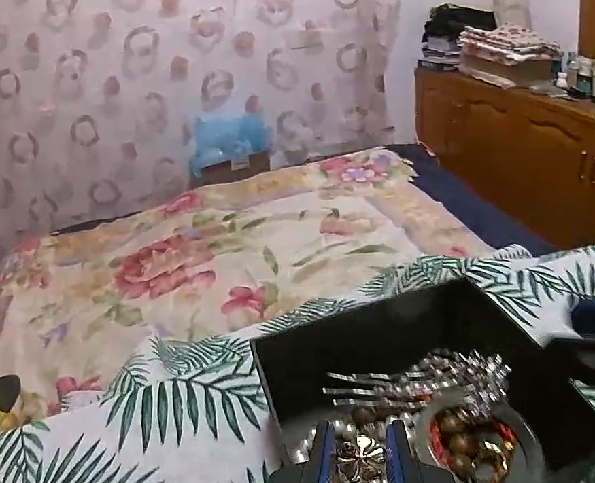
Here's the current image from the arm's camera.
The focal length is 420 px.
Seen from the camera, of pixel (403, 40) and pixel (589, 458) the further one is pixel (403, 40).
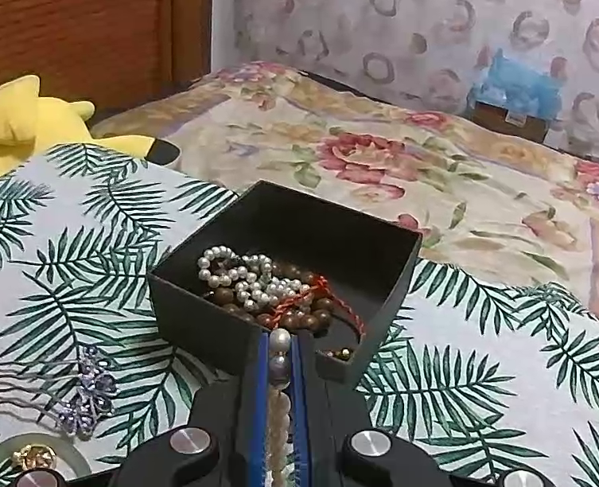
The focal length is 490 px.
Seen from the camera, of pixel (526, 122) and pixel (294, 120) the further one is pixel (526, 122).
